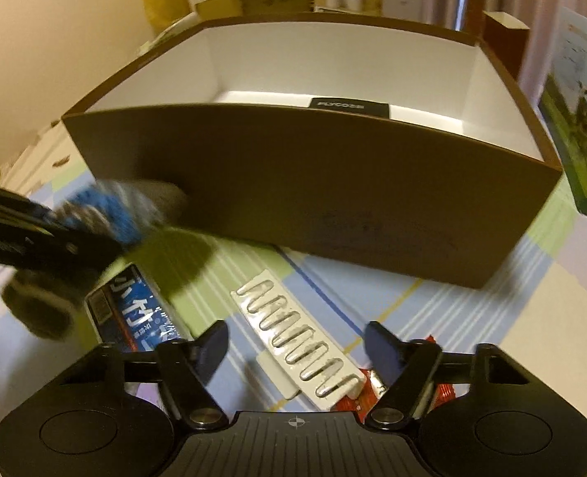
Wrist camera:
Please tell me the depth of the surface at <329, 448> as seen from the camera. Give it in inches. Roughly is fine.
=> 2 inches.
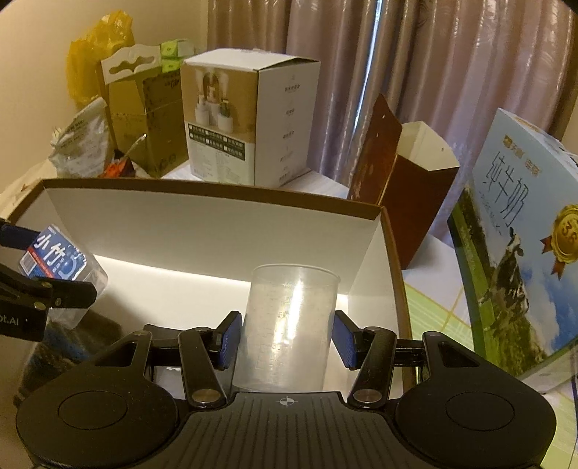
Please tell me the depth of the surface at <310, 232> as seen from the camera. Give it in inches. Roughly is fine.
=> 9 inches.
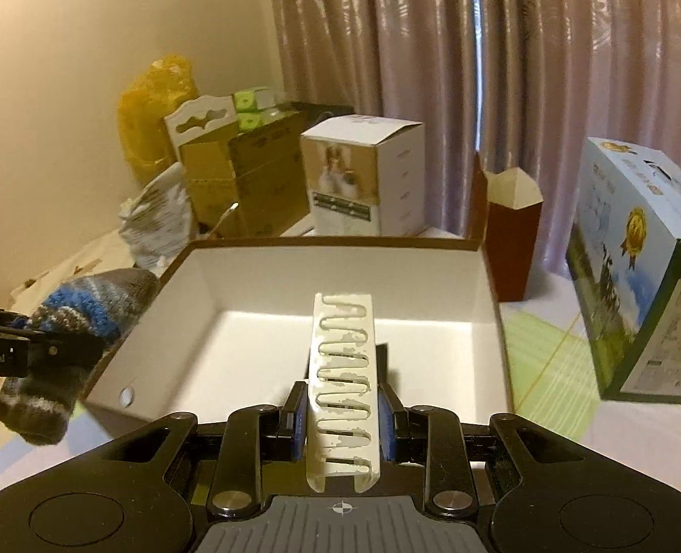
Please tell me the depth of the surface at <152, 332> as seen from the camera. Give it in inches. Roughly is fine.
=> 14 inches.
